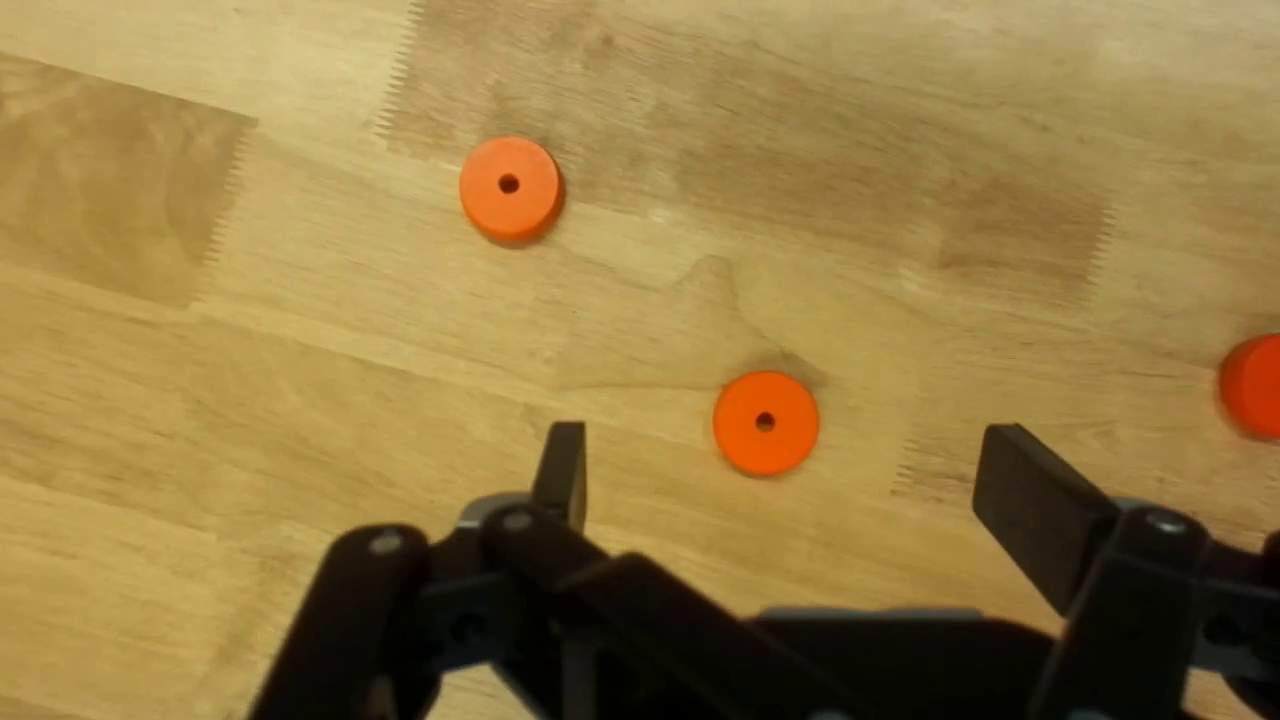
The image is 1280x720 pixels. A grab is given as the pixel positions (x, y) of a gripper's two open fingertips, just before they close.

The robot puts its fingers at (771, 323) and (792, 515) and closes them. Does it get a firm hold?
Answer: Yes

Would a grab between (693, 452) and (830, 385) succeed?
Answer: Yes

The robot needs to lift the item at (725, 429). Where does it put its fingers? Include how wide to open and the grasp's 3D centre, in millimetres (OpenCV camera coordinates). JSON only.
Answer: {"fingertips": [[741, 498], [784, 344]], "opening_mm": 58, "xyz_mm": [43, 21, 267]}

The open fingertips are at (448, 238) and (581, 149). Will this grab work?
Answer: Yes

